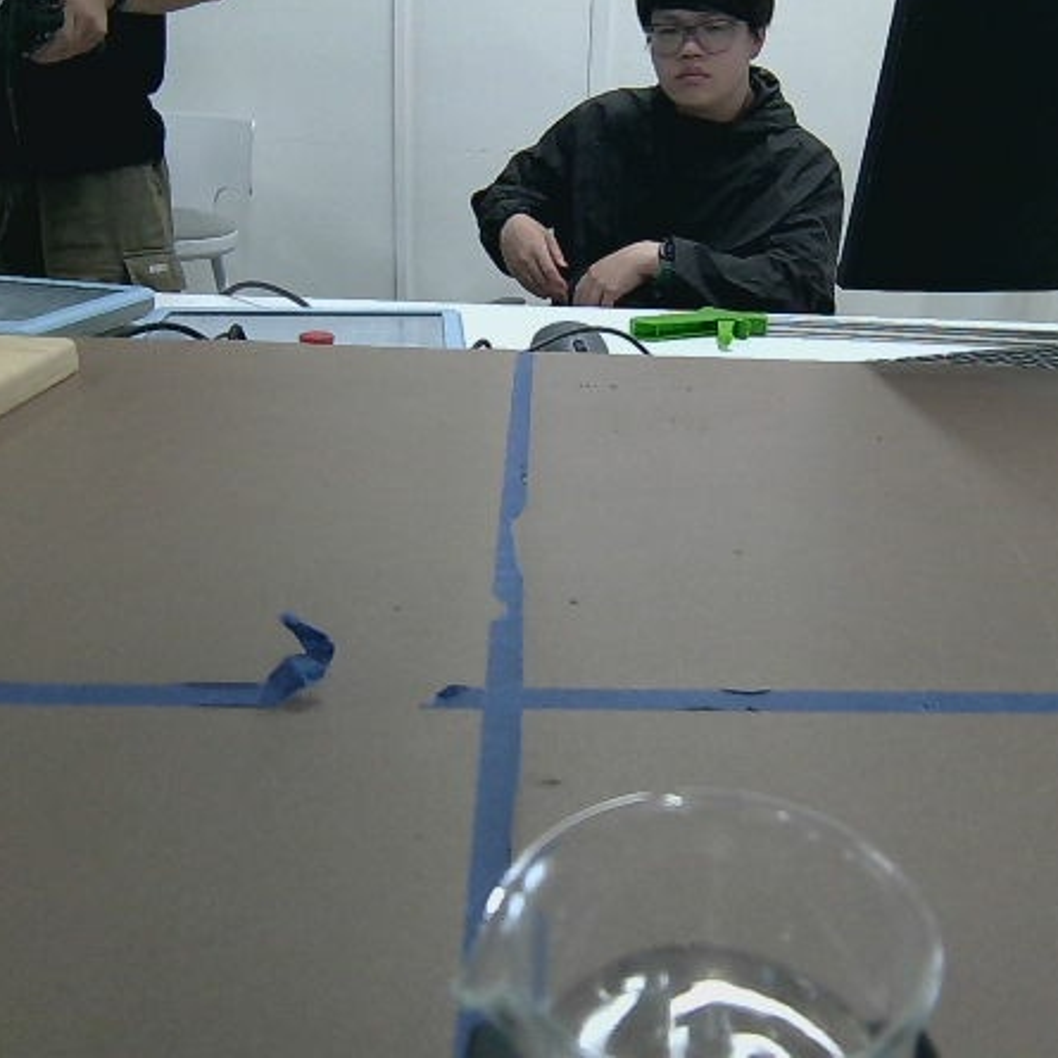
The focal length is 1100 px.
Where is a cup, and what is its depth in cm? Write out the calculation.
Location: (697, 921)
Endpoints: (481, 923), (935, 923)
Size in pixels = 935 - 481 = 454 px
Physical size ≈ 8.6 cm
Distance = focal length × physical size / size in pixels = 1100 × 8.6 / 454 = 20.8 cm
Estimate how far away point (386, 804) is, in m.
0.249
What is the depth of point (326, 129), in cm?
243.1
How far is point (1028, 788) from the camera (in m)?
0.267
